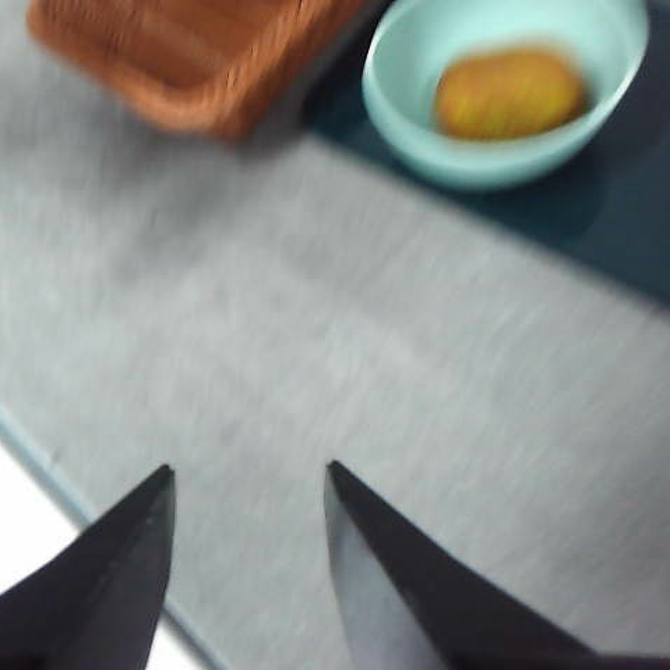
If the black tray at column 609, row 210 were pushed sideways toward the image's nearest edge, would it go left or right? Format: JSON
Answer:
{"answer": "right"}
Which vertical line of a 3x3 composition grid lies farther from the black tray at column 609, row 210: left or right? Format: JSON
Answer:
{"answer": "left"}
